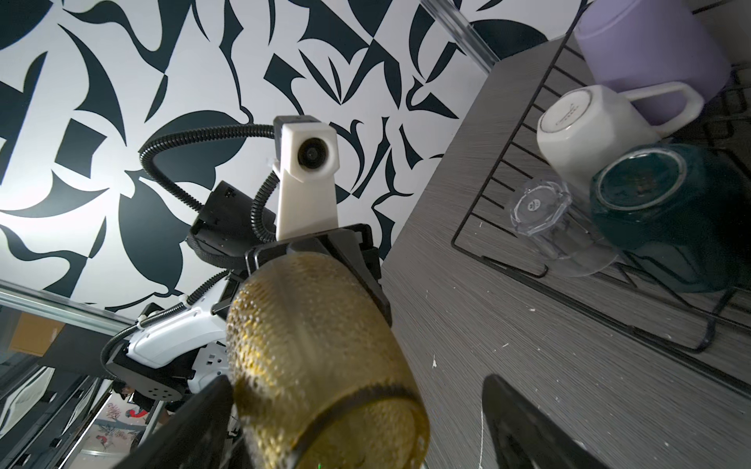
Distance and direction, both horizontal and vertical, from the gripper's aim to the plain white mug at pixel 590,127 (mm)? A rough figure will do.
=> right 207 mm, then up 64 mm
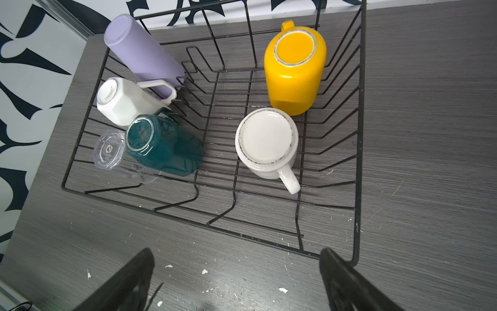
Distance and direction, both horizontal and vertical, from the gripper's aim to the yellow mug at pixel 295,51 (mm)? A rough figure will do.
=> right 70 mm, then up 101 mm
